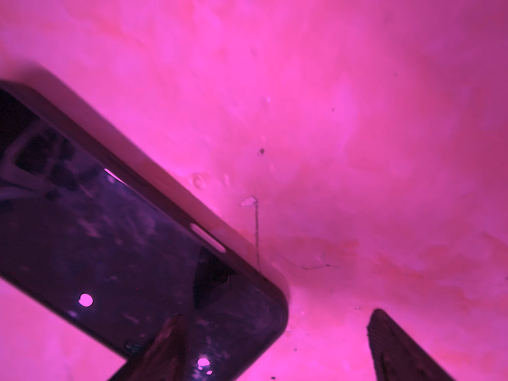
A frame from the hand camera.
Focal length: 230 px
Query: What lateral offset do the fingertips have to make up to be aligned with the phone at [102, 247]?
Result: Approximately 7.5 cm to the left.
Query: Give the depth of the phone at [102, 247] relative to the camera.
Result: Looks like 9.9 cm.
